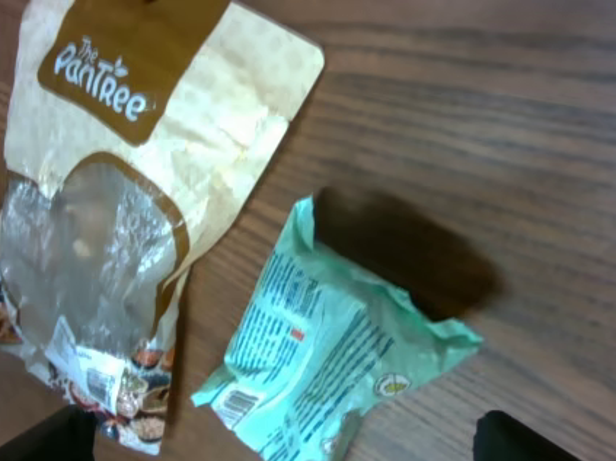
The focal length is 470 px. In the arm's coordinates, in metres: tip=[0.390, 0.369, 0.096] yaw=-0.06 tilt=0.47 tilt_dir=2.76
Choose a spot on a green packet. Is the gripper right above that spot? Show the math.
Green packet: pixel (335, 348)
Spot straight below the gripper: (392, 311)
Gap right in the picture ≈ -0.020 m
Gap up in the picture ≈ -0.017 m
Picture right, in the arm's axes = (cos(yaw), sin(yaw)) = (cos(-0.06), sin(-0.06)) = (0.998, -0.060)
Picture up, in the arm's axes = (-sin(yaw), cos(yaw)) = (0.060, 0.998)
Move = gap right × picture right + gap up × picture up = -0.020 × (0.998, -0.060) + (-0.017) × (0.060, 0.998) = (-0.021, -0.016) m
New position = tip + move = (0.390, 0.369) + (-0.021, -0.016) = (0.369, 0.353) m
Distance to move = √((-0.021)² + (-0.016)²) = 0.026 m
Lined up (within 0.02 m)? 0.026 ≥ 0.02, so no
